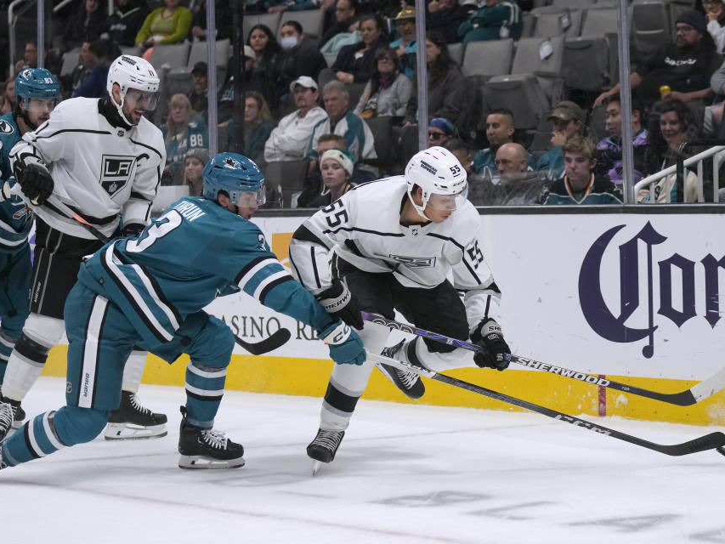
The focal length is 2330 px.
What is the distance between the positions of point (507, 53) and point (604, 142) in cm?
100

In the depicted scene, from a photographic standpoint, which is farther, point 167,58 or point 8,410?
point 167,58

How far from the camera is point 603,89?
31.6 ft

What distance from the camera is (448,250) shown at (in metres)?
7.74

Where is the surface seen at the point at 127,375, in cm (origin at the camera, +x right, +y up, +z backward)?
(-91, -40, -906)

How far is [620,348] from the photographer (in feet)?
30.5

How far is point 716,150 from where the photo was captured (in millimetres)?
9038

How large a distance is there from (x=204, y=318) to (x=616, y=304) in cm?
243

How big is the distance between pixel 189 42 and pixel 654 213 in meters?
3.93

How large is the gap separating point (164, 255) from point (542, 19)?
13.0 ft

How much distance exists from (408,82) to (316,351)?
135cm

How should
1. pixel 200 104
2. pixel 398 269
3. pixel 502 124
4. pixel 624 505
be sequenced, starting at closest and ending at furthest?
1. pixel 624 505
2. pixel 398 269
3. pixel 502 124
4. pixel 200 104

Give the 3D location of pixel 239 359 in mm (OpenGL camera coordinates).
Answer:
(-618, -441, -11653)

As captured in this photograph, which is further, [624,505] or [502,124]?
[502,124]

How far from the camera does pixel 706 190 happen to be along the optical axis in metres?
9.03

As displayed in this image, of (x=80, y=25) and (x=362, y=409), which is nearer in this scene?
(x=362, y=409)

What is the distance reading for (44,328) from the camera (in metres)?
8.30

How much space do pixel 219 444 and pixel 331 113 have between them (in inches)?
166

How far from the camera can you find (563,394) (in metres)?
9.62

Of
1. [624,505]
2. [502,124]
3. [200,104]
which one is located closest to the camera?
[624,505]

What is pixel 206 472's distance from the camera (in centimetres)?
743

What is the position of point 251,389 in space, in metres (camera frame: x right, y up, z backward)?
(-0.55, -0.59, -11.56)

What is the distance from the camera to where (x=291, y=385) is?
1125cm
